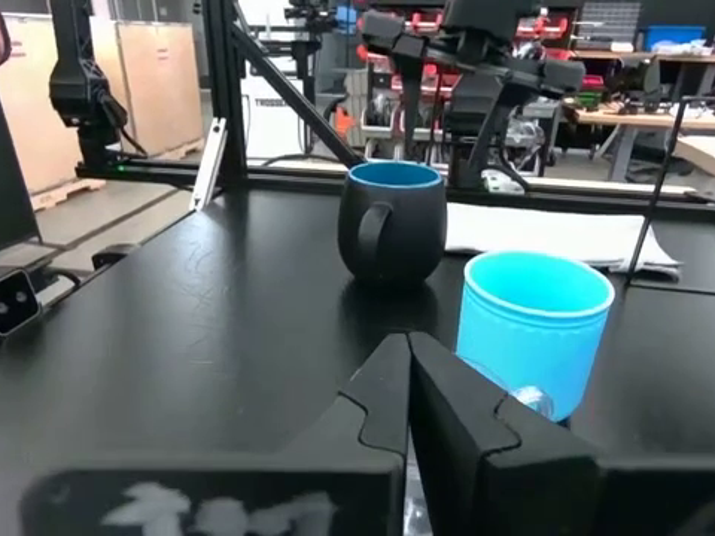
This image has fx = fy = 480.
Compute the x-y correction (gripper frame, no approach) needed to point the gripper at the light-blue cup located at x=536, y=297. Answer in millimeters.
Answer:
112 right, 77 down
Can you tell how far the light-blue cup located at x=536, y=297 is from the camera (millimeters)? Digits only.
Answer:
329
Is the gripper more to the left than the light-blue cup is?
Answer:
Yes
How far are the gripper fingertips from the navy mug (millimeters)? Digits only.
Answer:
311
